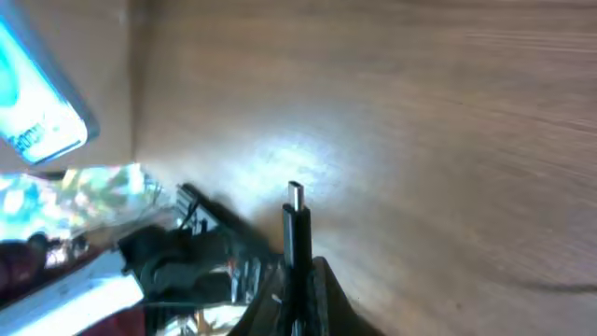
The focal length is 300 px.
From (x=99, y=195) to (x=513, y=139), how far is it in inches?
107.82

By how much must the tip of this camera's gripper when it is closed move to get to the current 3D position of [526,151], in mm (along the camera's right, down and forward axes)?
(163, -46, 117)

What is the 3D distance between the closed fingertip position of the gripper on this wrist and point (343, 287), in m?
0.283

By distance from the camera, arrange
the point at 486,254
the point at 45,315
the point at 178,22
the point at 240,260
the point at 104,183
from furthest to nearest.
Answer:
the point at 104,183 → the point at 178,22 → the point at 240,260 → the point at 45,315 → the point at 486,254

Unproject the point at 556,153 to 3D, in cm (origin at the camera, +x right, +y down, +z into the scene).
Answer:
(17.4, -0.9, 20.1)

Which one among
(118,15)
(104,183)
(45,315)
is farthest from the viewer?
(104,183)

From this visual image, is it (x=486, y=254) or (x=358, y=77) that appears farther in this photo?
(x=358, y=77)

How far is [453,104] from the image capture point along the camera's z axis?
9.58 inches

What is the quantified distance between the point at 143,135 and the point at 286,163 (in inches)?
22.21

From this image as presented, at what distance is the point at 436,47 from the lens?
0.248 m

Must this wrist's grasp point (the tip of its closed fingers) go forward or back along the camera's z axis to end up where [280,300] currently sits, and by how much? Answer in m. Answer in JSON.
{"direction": "back", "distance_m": 0.022}

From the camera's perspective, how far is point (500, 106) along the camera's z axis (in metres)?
0.220

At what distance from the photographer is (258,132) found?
17.11 inches

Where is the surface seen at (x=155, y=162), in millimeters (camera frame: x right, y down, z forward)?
(-353, -11, 758)

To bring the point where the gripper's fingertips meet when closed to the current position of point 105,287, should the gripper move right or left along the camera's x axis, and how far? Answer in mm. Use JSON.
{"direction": "left", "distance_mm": 226}

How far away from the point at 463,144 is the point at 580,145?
0.069m

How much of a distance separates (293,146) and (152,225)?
9.17 inches

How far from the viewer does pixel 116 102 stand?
812mm

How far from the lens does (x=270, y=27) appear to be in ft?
1.283

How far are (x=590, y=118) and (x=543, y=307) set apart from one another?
13.5 cm

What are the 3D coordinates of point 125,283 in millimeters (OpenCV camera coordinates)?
(-209, 143, 369)

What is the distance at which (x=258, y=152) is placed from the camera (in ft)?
1.444

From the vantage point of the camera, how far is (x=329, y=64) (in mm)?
329

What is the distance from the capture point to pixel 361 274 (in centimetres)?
33.1

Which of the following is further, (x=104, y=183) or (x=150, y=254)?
(x=104, y=183)

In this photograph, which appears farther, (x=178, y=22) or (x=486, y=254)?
(x=178, y=22)

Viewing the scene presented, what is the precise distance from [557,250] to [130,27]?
93.4cm
